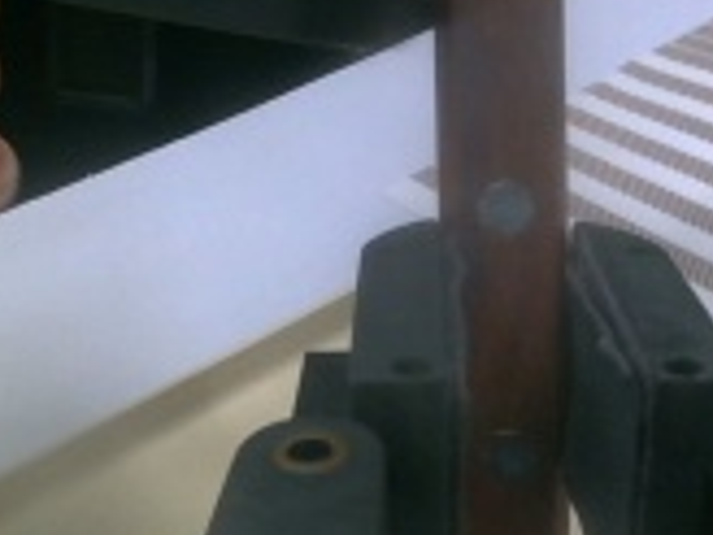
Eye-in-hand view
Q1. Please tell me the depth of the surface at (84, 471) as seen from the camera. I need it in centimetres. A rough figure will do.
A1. About 27 cm.

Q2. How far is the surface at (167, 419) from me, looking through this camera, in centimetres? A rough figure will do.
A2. About 28 cm.

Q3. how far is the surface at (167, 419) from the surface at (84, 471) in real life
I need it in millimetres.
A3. About 27 mm.

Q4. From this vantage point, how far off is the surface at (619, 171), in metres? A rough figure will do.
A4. About 0.34 m.

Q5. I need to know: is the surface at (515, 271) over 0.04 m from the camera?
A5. Yep.

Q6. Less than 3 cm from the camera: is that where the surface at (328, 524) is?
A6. Nope.

